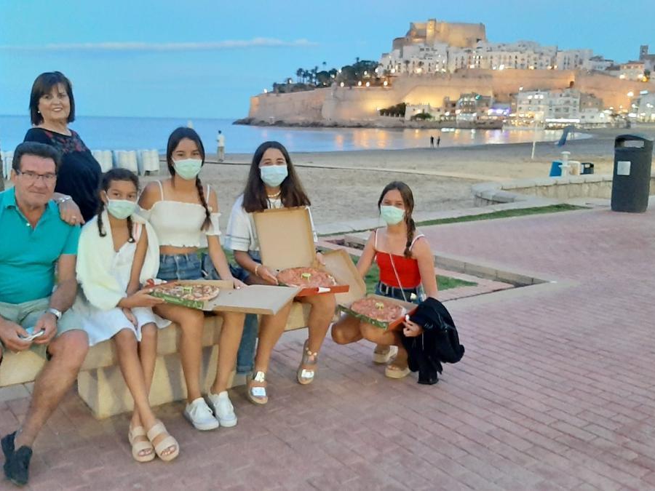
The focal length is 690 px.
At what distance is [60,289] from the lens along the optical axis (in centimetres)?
352

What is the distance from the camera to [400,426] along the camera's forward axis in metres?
3.91

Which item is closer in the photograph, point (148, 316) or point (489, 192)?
point (148, 316)

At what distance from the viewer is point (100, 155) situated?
21062mm

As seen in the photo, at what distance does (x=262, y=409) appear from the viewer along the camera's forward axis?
409 cm

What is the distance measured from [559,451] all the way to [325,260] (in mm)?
1912

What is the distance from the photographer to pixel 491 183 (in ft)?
56.3

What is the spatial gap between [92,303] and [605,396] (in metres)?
3.18

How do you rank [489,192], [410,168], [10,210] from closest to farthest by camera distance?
[10,210] → [489,192] → [410,168]

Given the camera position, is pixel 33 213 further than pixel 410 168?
No

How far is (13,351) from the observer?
3.26m

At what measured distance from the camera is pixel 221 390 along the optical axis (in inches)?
155

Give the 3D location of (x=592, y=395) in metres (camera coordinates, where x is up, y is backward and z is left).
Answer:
(-0.95, -4.46, -1.68)

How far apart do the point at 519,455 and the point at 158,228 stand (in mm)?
2364

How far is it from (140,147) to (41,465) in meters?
65.5

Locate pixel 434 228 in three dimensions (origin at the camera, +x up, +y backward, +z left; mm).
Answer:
(256, -10640, -1638)

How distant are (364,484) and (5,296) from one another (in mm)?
2029

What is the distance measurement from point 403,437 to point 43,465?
6.10 feet

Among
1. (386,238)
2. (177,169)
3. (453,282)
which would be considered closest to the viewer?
(177,169)

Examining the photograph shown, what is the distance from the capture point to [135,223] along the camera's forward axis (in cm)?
384

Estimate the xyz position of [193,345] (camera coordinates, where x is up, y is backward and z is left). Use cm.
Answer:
(-55, -377, 74)

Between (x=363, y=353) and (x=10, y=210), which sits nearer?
(x=10, y=210)

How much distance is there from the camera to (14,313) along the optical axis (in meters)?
3.47
